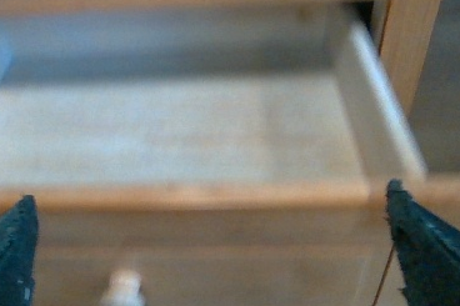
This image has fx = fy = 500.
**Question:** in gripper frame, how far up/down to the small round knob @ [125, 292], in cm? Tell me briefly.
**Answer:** The gripper should go 16.9 cm down.

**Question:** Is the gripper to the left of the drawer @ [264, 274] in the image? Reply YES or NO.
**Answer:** YES

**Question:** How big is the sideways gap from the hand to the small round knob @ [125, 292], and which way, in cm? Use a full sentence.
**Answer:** The off-center distance of the small round knob @ [125, 292] from the gripper centerline is 3.1 cm left.

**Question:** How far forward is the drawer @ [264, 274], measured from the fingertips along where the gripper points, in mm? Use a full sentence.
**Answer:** Ignoring sideways offset, the drawer @ [264, 274] is ahead of the fingertips along the gripper's pointing direction by 113 mm.

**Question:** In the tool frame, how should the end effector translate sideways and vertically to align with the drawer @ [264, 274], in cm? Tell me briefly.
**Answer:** Go 4.7 cm right and 15.3 cm down.

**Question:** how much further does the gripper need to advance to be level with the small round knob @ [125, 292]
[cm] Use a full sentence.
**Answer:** Measured along the approach axis, the fingertips are short of the small round knob @ [125, 292] by 11.3 cm.

